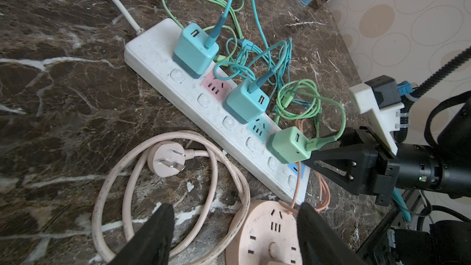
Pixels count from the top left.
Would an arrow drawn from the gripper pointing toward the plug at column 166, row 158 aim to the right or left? Left
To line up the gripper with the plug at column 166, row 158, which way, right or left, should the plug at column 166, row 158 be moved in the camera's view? Right
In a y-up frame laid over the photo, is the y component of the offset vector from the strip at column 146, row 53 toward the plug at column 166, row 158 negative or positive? Negative
